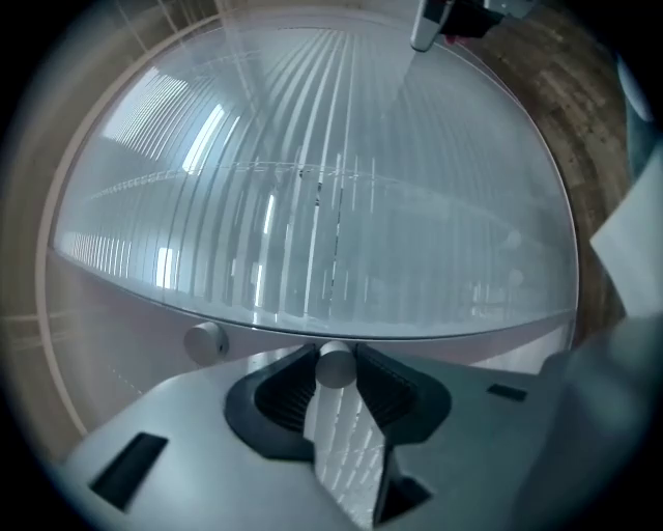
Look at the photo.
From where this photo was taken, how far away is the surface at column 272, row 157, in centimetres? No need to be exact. Approximately 14 centimetres
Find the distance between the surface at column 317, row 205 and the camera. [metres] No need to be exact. Approximately 0.15 metres
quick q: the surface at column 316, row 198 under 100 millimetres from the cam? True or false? False
